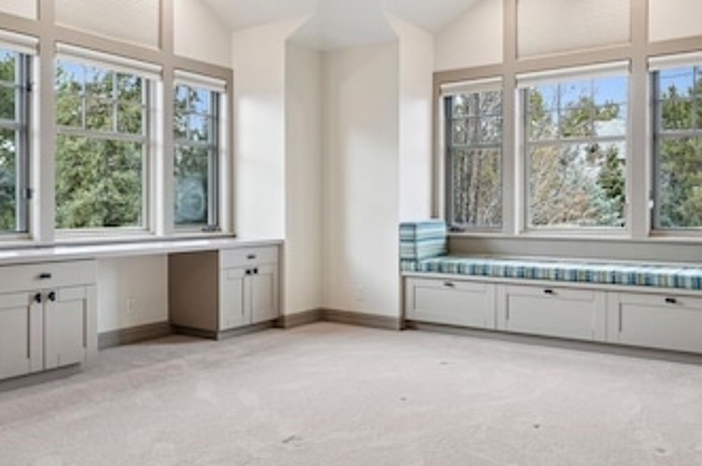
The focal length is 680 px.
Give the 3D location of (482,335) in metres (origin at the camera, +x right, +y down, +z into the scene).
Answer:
(1.13, 0.88, 5.89)

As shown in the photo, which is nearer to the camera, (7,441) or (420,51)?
(7,441)

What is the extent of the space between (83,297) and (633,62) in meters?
4.67

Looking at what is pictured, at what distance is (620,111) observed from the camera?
5.83 m

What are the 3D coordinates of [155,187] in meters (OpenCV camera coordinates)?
(-1.70, -0.40, 5.88)

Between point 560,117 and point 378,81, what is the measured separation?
1.70 meters

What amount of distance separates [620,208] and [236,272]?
132 inches

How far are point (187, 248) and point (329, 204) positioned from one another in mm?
1789

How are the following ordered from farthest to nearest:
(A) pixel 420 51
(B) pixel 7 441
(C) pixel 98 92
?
1. (A) pixel 420 51
2. (C) pixel 98 92
3. (B) pixel 7 441

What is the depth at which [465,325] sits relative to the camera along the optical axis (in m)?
5.93

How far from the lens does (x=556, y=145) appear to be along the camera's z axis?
6.19m

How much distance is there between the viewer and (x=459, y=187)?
6.76 metres

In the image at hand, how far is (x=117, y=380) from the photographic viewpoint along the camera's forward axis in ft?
14.6

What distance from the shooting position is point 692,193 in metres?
5.51

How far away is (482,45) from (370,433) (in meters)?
4.25

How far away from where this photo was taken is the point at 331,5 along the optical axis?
584 cm

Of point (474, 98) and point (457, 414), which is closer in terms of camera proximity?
point (457, 414)

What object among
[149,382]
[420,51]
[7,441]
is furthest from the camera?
[420,51]

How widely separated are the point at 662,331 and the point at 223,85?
4311 millimetres

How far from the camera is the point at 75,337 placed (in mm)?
4528

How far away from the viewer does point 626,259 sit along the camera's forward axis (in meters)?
5.75

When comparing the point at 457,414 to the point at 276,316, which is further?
the point at 276,316

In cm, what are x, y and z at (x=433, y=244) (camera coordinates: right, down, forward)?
(77, 10, 637)
